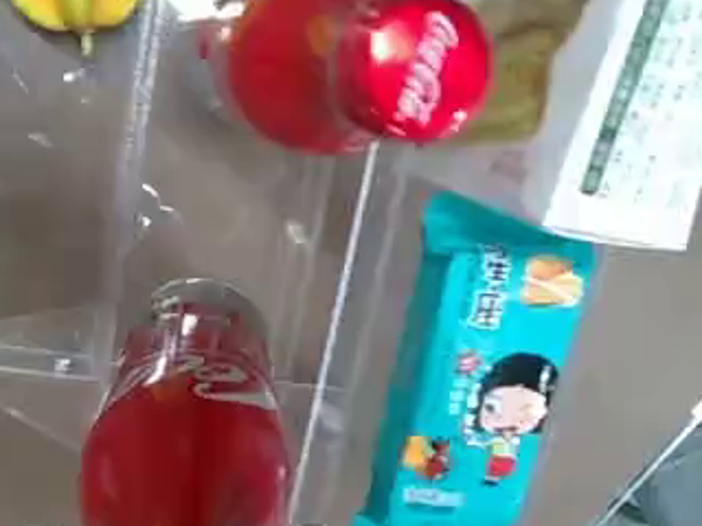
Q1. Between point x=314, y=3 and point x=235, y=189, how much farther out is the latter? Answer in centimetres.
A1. roughly 21.9 cm

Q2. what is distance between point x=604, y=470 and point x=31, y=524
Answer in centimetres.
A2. roughly 33.8 cm

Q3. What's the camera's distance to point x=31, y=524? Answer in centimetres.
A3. roughly 44.2 cm

